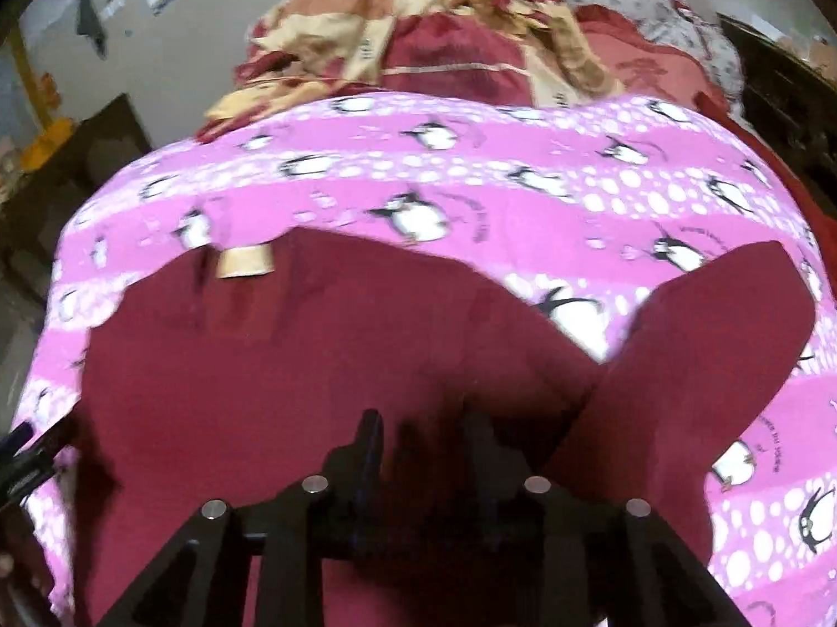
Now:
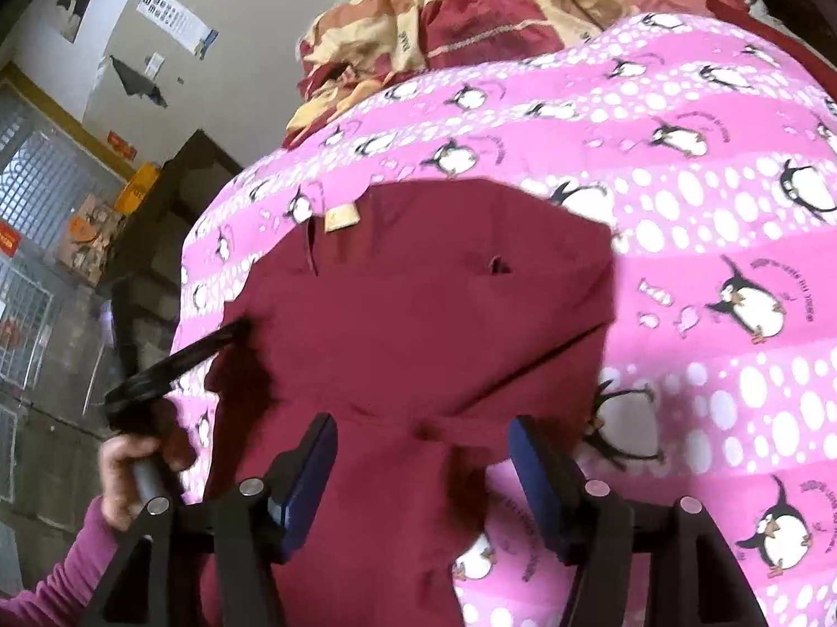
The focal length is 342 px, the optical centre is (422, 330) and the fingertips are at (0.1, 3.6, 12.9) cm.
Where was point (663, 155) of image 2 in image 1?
[668, 275]
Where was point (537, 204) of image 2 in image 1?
[522, 310]
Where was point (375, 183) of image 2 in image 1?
[302, 223]
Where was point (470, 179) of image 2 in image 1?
[441, 258]
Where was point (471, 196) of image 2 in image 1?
[442, 283]
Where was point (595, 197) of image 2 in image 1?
[588, 313]
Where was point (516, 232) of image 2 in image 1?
[500, 350]
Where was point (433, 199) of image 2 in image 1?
[384, 273]
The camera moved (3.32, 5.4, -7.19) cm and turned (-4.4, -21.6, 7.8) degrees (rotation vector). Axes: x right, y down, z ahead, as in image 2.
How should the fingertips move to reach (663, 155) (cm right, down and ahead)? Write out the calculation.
In image 1: (668, 275)
Lens distortion: large, but it has little effect on this depth
Without the rotation = (668, 275) rotated by (4.4, 21.6, -7.8) degrees = (947, 150)
Parallax in x = 947 - 663 = 284 px
Pixels from centre = 947 - 422 = 525 px
Depth = (focal length × move right - pixels from centre × move ahead) / parallax = (342 × 3.32 - 525 × (-7.19)) / 284 = (1135.44 - (-3774.75)) / 284 = 4910.19 / 284 = 17.3 cm
Right of the camera ≈ 17.1 cm
Down from the camera ≈ -12.4 cm
Offset = (right, down, depth) - fingertips = (17.1, -12.4, 17.3) - (0.1, 3.6, 12.9) = (17.0, -16.0, 4.4) cm
Is that point where the fingertips would close? no
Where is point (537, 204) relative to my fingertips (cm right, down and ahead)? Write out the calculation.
In image 1: (522, 310)
Lens distortion: small
Without the rotation = (522, 310) rotated by (4.4, 21.6, -7.8) degrees = (683, 249)
Parallax in x = 683 - 537 = 146 px
Pixels from centre = 683 - 422 = 261 px
Depth = (focal length × move right - pixels from centre × move ahead) / parallax = (342 × 3.32 - 261 × (-7.19)) / 146 = (1135.44 - (-1876.59)) / 146 = 3012.03 / 146 = 20.6 cm
Right of the camera ≈ 7.7 cm
Down from the camera ≈ -8.4 cm
Offset = (right, down, depth) - fingertips = (7.7, -8.4, 20.6) - (0.1, 3.6, 12.9) = (7.6, -12.0, 7.7) cm
Is that point where the fingertips would close? no
